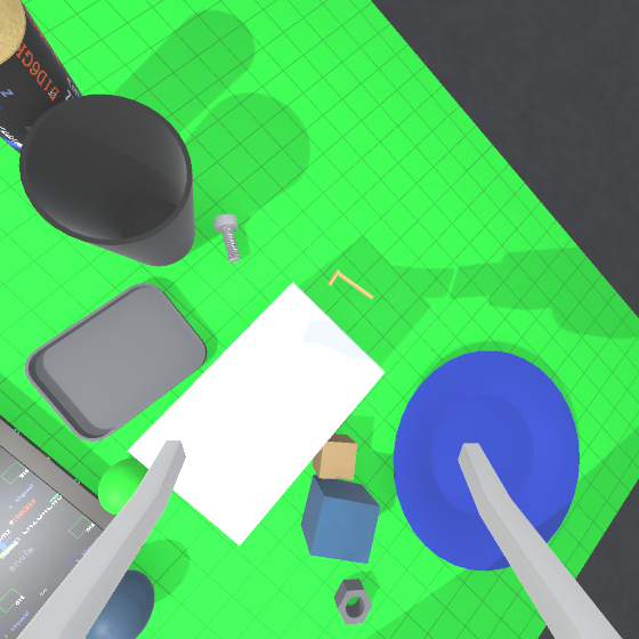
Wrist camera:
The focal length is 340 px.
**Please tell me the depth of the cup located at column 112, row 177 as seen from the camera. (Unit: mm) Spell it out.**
two hundred thirty-five millimetres

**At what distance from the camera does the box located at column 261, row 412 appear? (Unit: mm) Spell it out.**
two hundred two millimetres

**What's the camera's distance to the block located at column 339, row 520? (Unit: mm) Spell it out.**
two hundred forty-nine millimetres

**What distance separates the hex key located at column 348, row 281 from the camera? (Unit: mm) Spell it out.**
three hundred six millimetres

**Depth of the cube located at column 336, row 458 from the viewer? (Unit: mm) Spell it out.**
two hundred sixty-seven millimetres

